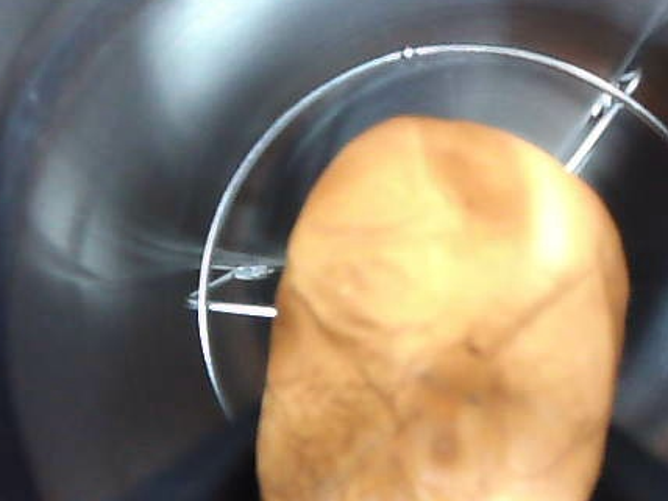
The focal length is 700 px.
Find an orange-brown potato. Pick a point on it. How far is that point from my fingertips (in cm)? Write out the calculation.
Where the fingertips would meet: pixel (417, 419), depth ≈ 12.3 cm
Orange-brown potato: pixel (448, 394), depth ≈ 8.9 cm
Forward = object depth - fingertip depth = 8.9 - 12.3 = -3.4 cm
Right of the fingertips ≈ 0.4 cm
Down from the fingertips ≈ -1.1 cm
Straight-line distance = sqrt(forward^2 + right^2 + down^2) = sqrt((-3.4)^2 + 0.4^2 + (-1.1)^2) = 3.6 cm
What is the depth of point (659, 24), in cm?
14.7
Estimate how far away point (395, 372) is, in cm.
9.1
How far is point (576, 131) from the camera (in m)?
0.17
